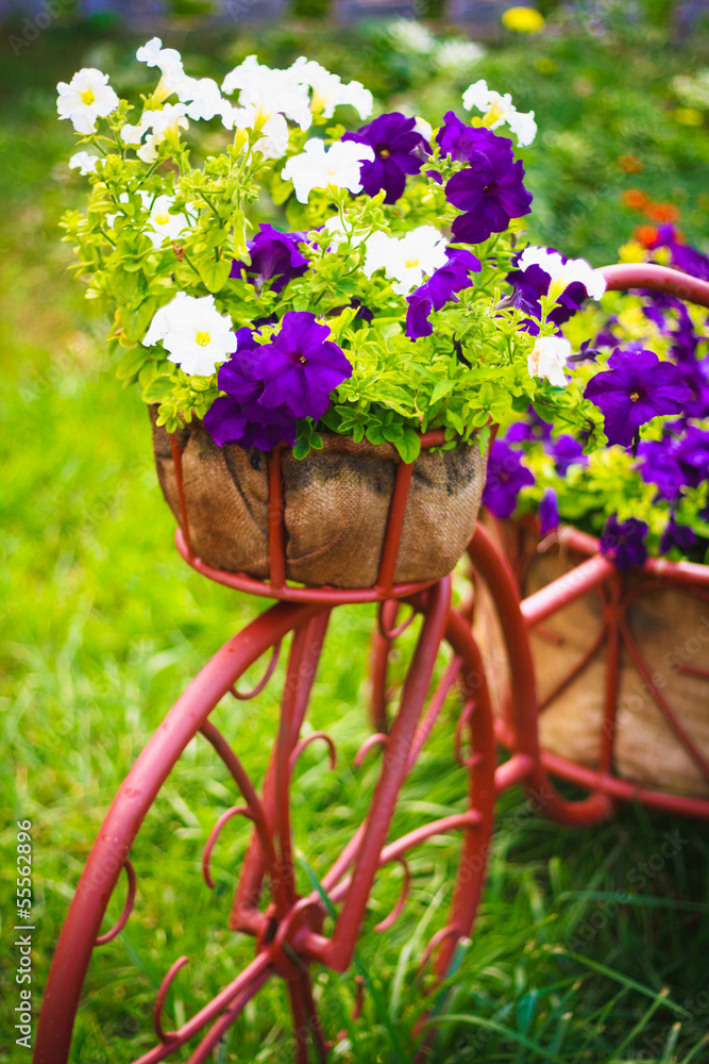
Question: The white petunia flower at <326, 167> from the flower arrangement at <317, 260>, distance?
[A] 0.07 metres
[B] 0.04 metres
[C] 0.12 metres
Answer: A

Question: how far away is the white petunia flower at <326, 167> from the camera in this shot
[A] 0.92 metres
[B] 1.99 metres
Answer: A

Question: Quick check: how far is the point at <201, 410> from the point at <343, 519>?
[A] 0.07 metres
[B] 0.12 metres
[C] 0.04 metres
Answer: B

Question: how far away is the point at <697, 478> from the camera in this shot
[A] 2.67 metres
[B] 1.32 metres
Answer: B

Question: Check whether the distance from the camera to the flower arrangement at <317, 260> is below 0.5 metres.
[A] No
[B] Yes
Answer: A

